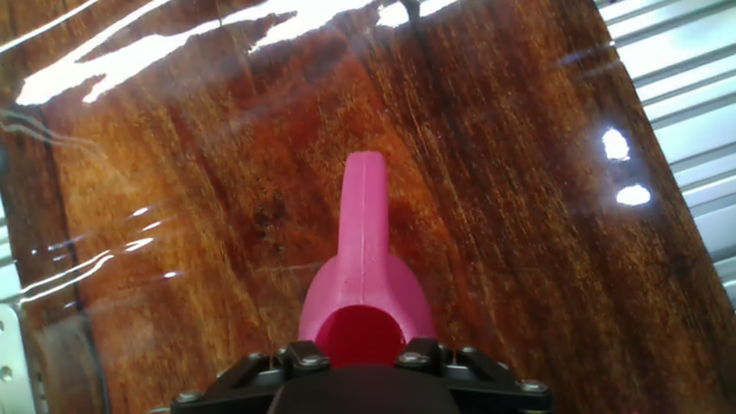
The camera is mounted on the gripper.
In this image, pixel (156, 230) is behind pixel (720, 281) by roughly 0.074 m.
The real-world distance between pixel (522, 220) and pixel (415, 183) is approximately 0.099 m.
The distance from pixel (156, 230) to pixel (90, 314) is 0.102 m.
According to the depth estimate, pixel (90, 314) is 0.499 m from the camera.
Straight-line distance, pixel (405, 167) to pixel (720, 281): 0.275 m.
